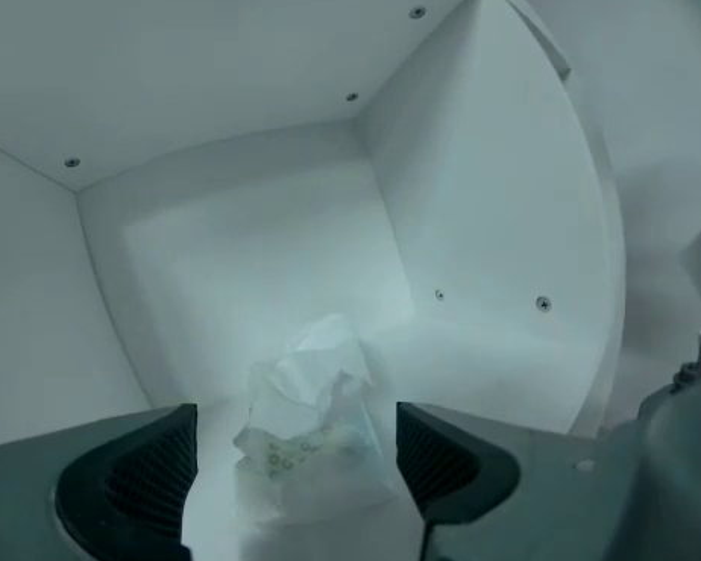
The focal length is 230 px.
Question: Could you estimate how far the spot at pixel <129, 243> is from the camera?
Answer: 0.18 m, roughly.

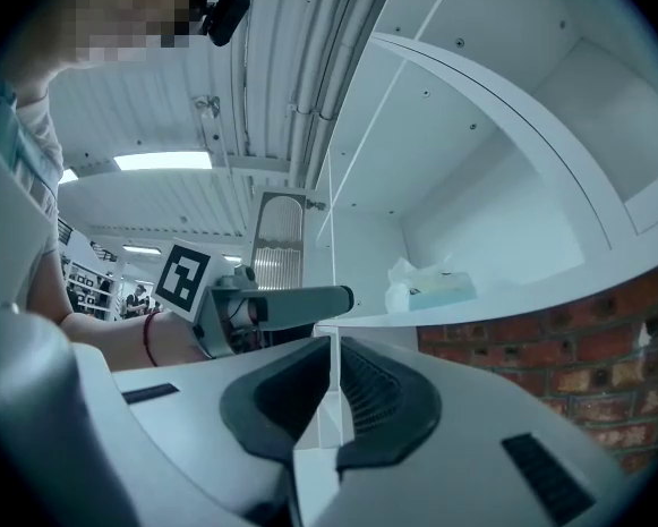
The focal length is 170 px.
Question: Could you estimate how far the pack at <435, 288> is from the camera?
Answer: 0.24 m, roughly.

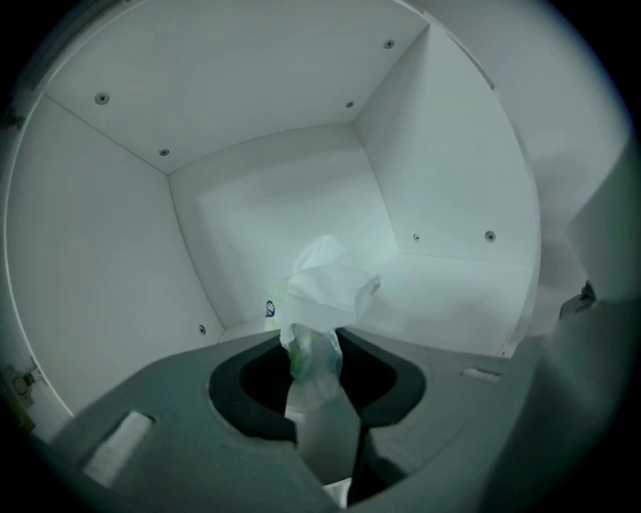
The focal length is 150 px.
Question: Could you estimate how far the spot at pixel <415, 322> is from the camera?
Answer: 0.13 m, roughly.

